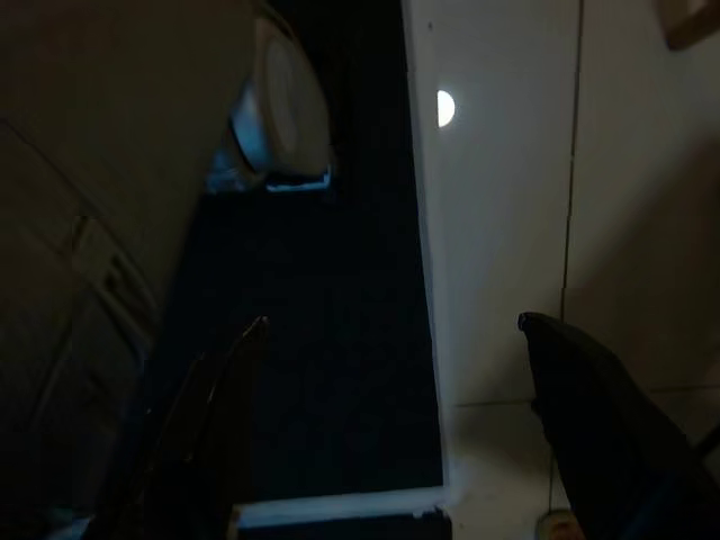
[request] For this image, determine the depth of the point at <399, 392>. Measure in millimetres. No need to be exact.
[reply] 648 millimeters.
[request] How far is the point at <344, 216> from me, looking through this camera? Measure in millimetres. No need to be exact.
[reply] 569 millimeters.
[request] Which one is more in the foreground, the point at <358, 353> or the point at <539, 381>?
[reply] The point at <539, 381>.
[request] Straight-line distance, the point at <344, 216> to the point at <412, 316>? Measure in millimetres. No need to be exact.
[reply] 162 millimeters.
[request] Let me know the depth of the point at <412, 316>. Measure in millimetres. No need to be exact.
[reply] 611 millimeters.
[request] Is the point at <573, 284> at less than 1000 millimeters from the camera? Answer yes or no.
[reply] Yes.
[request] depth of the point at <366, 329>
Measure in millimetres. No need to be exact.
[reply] 619 millimeters.
